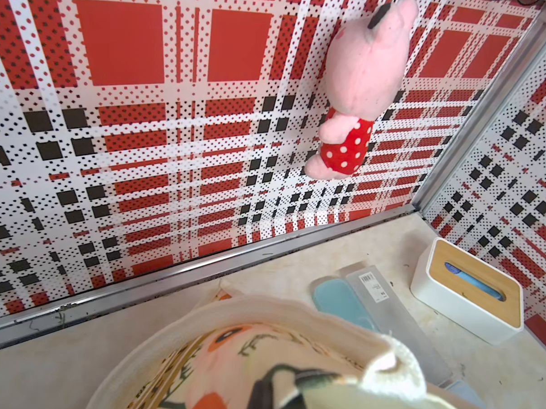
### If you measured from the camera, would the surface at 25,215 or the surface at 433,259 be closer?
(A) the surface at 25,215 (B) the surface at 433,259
A

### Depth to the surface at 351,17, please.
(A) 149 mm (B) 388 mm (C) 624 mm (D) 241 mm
B

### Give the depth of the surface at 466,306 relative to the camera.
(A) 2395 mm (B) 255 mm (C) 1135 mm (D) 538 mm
D

